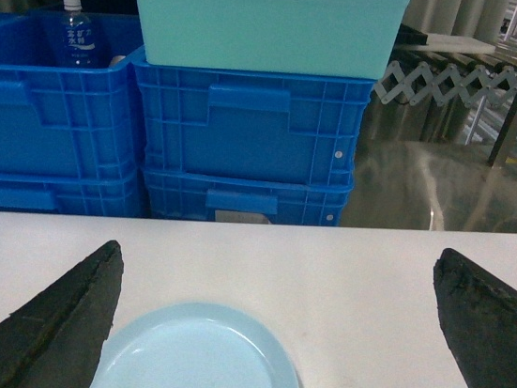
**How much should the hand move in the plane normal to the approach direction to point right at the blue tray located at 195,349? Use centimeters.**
Shift 5.8cm to the left and 25.3cm down.

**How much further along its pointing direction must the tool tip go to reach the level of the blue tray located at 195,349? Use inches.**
5.7in or so.

